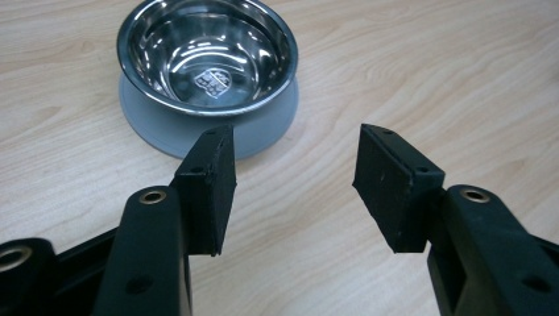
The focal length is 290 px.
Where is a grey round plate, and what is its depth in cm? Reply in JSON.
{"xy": [168, 128], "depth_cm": 23.7}
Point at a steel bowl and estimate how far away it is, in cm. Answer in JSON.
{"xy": [206, 52], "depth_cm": 27.4}
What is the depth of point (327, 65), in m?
0.31
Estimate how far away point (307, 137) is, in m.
0.26
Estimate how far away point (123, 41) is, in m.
0.20
